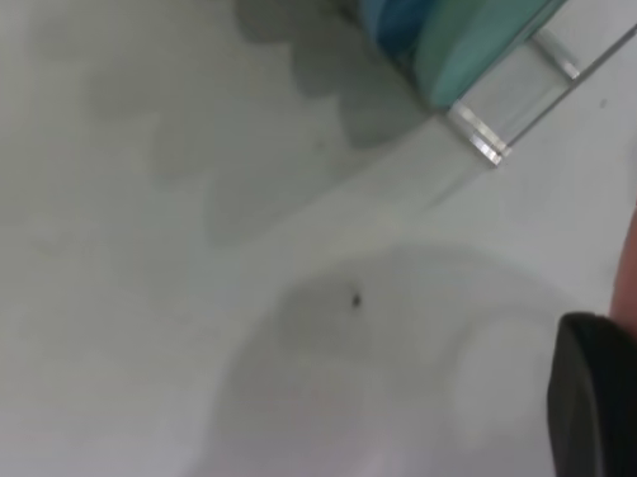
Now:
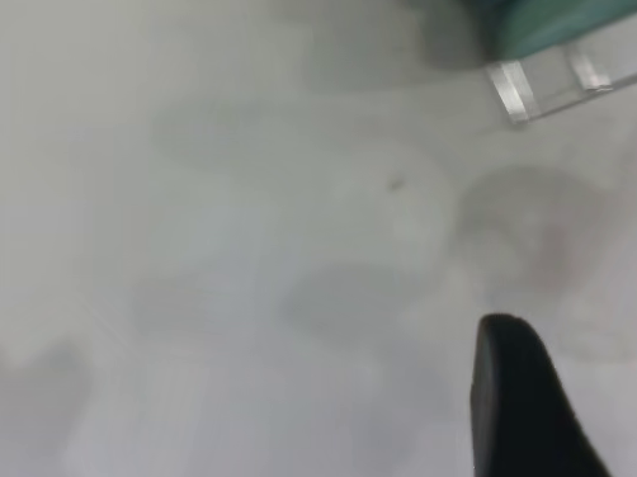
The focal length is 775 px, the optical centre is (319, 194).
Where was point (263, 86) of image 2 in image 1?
[171, 259]
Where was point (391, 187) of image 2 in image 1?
[356, 300]
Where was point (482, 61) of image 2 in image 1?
[428, 114]
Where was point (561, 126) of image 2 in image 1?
[553, 139]
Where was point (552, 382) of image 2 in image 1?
on the gripper
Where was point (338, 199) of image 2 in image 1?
[294, 342]
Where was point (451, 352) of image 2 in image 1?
[490, 457]
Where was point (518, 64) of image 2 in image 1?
[474, 96]
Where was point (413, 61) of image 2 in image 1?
[342, 152]
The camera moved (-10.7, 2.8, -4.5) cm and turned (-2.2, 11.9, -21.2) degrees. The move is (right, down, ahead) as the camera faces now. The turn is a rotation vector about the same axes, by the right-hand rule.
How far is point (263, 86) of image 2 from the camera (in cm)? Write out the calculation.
Same point in image 1: (171, 259)
Lens distortion: small
With the camera's turn undone = (171, 259) rotated by (2.2, -11.9, 21.2) degrees = (-11, 141)
Parallax in x = -11 − 263 = -274 px
Pixels from centre = -11 − 319 = -330 px
Depth = (focal length × move right − pixels from centre × move ahead) / parallax = (775 × (-10.7) − (-330) × (-4.5)) / (-274) = (-8292.5 − 1485) / (-274) = -9777.5 / (-274) = 35.7 cm
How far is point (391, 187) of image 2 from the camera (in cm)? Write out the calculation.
Same point in image 1: (356, 300)
Lens distortion: small
With the camera's turn undone = (356, 300) rotated by (2.2, -11.9, 21.2) degrees = (162, 248)
Parallax in x = 162 − 391 = -229 px
Pixels from centre = 162 − 319 = -157 px
Depth = (focal length × move right − pixels from centre × move ahead) / parallax = (775 × (-10.7) − (-157) × (-4.5)) / (-229) = (-8292.5 − 706.5) / (-229) = -8999 / (-229) = 39.3 cm
